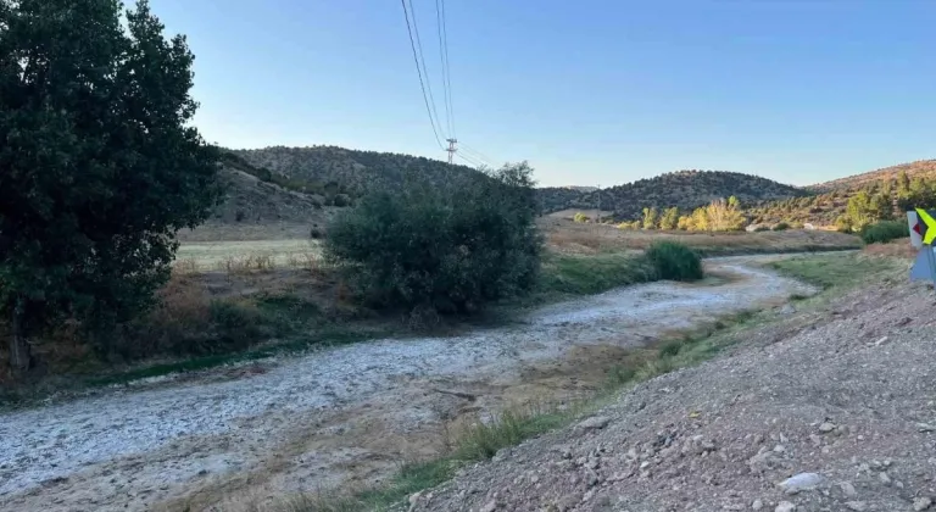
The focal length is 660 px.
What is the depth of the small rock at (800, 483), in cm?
443.4
